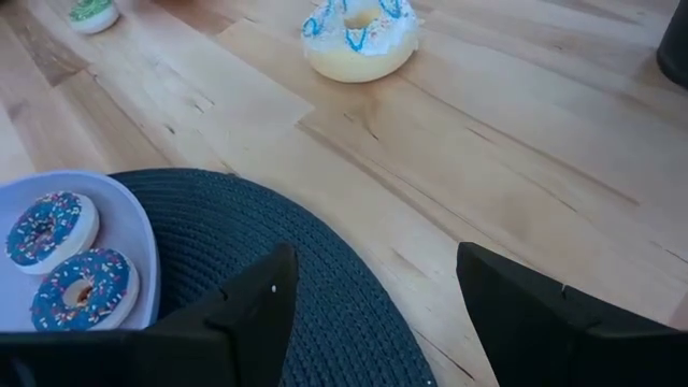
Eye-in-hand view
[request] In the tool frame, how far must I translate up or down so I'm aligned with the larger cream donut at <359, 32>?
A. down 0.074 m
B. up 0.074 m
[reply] B
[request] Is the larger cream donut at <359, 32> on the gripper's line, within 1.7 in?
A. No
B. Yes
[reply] A
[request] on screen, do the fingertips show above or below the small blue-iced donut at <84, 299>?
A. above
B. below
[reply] A
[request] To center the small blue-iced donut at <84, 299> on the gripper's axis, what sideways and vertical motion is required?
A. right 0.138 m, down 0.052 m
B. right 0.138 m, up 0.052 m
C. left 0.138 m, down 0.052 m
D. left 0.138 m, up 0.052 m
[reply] C
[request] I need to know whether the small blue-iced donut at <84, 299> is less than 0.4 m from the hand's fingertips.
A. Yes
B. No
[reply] A
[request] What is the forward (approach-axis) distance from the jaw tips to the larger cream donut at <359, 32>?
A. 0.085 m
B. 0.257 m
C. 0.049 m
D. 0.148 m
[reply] D
